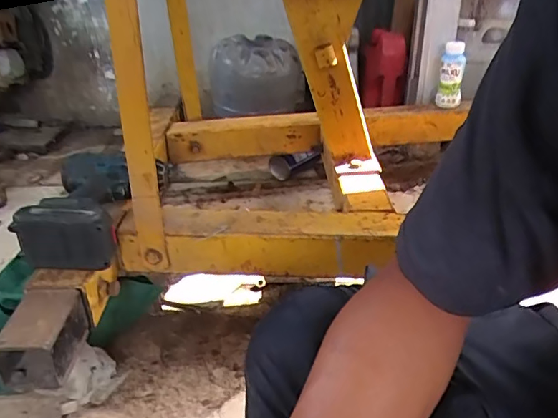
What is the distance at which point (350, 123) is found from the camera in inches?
31.56

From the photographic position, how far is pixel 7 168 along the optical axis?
1187 mm

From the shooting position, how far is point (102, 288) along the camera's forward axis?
622mm

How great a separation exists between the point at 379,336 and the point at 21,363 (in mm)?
413

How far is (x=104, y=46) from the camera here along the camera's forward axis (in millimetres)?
1113

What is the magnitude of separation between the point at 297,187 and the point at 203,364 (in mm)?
549

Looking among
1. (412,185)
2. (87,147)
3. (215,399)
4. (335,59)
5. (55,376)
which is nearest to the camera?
(55,376)

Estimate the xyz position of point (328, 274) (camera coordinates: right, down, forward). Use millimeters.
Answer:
(70, 93, 685)

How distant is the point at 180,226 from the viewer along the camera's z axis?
27.11 inches

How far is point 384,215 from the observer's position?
2.281 feet

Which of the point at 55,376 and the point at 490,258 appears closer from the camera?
the point at 490,258

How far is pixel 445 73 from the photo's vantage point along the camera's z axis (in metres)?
1.026

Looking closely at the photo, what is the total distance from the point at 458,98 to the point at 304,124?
34.6 cm

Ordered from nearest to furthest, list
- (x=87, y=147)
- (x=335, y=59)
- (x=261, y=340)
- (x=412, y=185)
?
(x=261, y=340) < (x=335, y=59) < (x=412, y=185) < (x=87, y=147)

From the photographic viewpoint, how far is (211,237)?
66.8cm

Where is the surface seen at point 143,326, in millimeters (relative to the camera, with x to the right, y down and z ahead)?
(-210, 182, 753)

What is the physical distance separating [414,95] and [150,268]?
79.9cm

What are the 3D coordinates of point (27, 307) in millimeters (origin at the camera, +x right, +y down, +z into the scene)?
(-281, 110, 543)

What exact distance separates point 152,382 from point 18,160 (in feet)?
2.672

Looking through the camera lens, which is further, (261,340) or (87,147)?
(87,147)

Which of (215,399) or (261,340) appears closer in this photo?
(261,340)

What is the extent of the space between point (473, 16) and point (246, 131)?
2.070 ft

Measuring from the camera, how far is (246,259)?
26.71 inches
